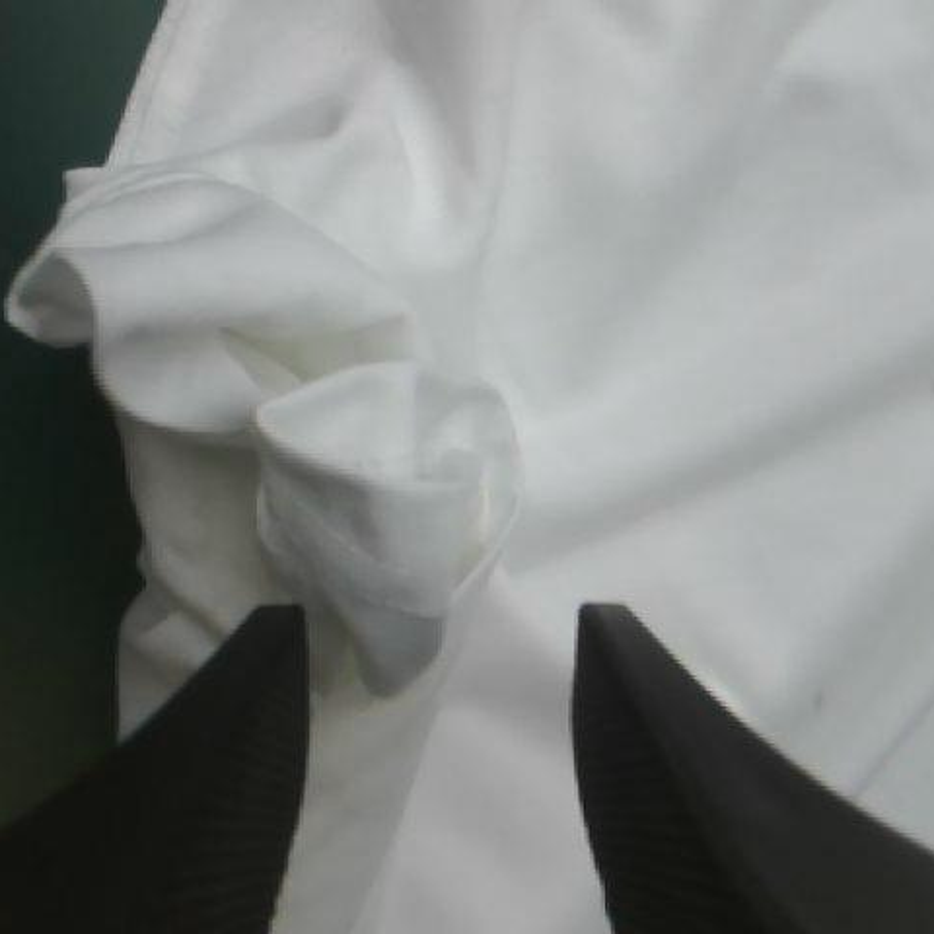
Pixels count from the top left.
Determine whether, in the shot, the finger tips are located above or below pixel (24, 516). below
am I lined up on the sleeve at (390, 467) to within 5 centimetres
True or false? true
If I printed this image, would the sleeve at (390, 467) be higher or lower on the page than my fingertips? higher
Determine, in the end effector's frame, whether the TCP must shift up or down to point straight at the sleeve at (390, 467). up
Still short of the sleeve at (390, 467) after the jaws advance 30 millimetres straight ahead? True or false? false
